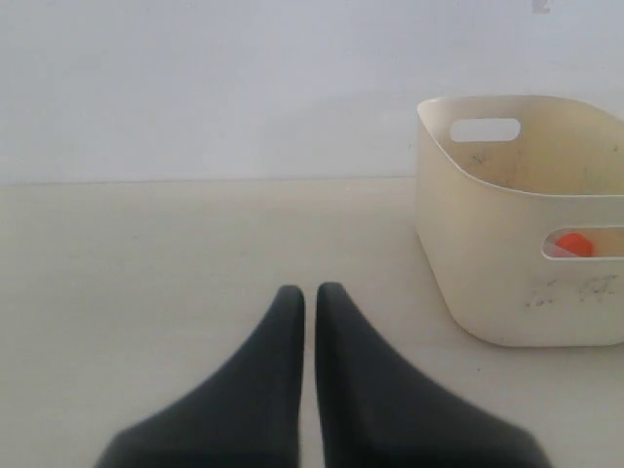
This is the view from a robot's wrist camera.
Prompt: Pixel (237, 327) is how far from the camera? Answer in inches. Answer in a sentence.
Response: Pixel (237, 327) is at a depth of 16.7 inches.

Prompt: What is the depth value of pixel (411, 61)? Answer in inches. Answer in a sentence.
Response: Relative to the camera, pixel (411, 61) sits at a depth of 24.3 inches.

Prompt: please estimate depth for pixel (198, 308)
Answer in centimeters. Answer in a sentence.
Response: Seen from the camera, pixel (198, 308) lies at a depth of 45.0 centimeters.

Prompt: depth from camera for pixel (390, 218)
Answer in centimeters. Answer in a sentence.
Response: The camera sees pixel (390, 218) at a depth of 59.1 centimeters.

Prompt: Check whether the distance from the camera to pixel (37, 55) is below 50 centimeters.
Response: no

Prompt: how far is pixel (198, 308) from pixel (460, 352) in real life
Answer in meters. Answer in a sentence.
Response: The vector from pixel (460, 352) to pixel (198, 308) has a length of 0.235 meters.

